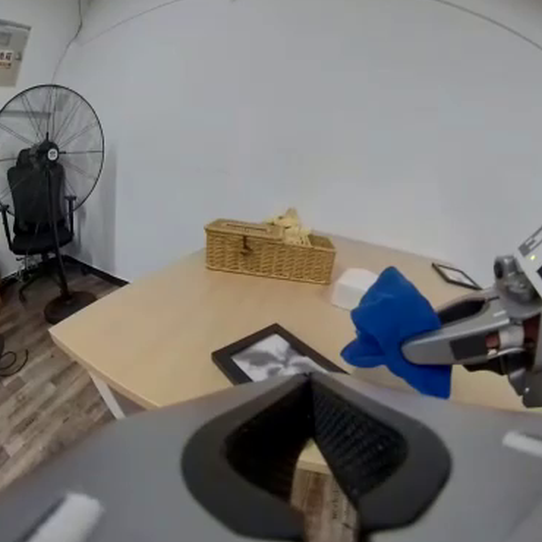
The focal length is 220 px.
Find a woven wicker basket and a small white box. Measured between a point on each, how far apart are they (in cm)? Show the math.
Woven wicker basket: pixel (236, 246), depth ~ 47.9 cm
Small white box: pixel (353, 283), depth ~ 42.3 cm
Gap in the image plane ~ 25.9 cm
Depth gap = 47.9 - 42.3 = 5.6 cm
Straight-line distance = sqrt(gap in the image plane**2 + depth gap**2) = sqrt(25.9**2 + 5.6**2) = 26.5 cm
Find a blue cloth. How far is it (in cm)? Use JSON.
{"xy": [393, 311], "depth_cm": 19.3}
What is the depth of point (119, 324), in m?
0.269
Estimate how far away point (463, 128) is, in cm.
77.4
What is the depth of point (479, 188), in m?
0.845
